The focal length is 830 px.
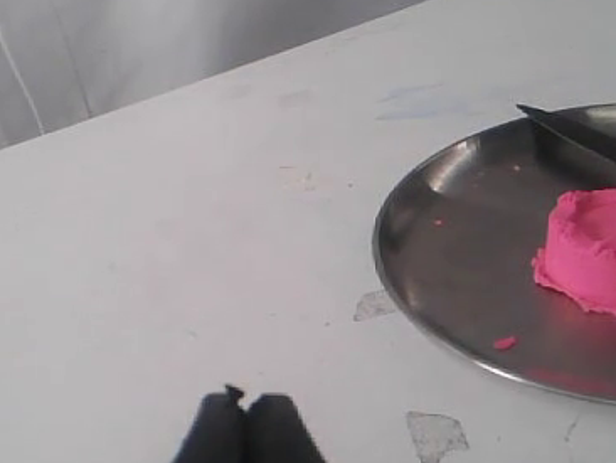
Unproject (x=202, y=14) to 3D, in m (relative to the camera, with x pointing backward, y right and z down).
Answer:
(-0.795, -0.102, -0.209)

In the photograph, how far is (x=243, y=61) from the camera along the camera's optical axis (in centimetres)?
83.1

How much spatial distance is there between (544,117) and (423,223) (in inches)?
4.62

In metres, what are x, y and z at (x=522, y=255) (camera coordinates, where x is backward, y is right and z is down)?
(-0.434, 0.109, 0.012)

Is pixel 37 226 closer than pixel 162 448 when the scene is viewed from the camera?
No

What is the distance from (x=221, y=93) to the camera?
0.73m

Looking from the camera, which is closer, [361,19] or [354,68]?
[354,68]

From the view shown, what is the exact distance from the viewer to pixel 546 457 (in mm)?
323

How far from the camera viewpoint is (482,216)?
0.47 meters

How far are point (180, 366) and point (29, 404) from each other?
0.08 m

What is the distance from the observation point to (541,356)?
0.37 m

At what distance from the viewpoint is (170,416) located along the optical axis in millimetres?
371

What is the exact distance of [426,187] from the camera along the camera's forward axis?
49.0cm

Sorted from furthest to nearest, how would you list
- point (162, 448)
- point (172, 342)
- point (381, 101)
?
point (381, 101) → point (172, 342) → point (162, 448)

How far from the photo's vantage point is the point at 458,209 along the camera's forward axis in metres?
0.48

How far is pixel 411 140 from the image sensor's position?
1.879 feet

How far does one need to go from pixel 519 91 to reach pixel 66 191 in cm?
34.0

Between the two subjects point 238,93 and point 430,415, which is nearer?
point 430,415

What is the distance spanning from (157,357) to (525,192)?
22.8 centimetres

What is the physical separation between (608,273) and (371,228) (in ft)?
0.47

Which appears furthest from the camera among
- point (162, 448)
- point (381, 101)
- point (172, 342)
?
point (381, 101)

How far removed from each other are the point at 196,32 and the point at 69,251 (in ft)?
1.13

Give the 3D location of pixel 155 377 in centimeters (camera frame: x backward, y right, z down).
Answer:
(-39.7, -7.4, 7.1)
